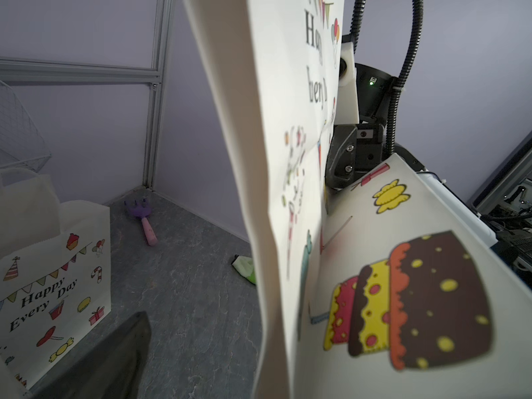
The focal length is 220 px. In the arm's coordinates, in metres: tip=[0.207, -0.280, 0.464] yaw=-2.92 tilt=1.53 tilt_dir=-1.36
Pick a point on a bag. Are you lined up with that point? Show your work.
Bag: pixel (32, 302)
Going straight down, the gripper lands at: (256, 323)
Gap right in the picture ≈ -0.244 m
Gap up in the picture ≈ 0.145 m
Picture right, in the arm's axes = (cos(yaw), sin(yaw)) = (cos(-2.92), sin(-2.92)) = (-0.976, -0.220)
Picture up, in the arm's axes = (-sin(yaw), cos(yaw)) = (0.220, -0.976)
Move = gap right × picture right + gap up × picture up = -0.244 × (-0.976, -0.220) + 0.145 × (0.220, -0.976) = (0.270, -0.088) m
Goal = tip + move = (0.207, -0.280) + (0.270, -0.088) = (0.477, -0.368) m
Length of the move = √(0.270² + (-0.088)²) = 0.284 m
Lined up (within 0.02 m)? 0.284 ≥ 0.02, so no
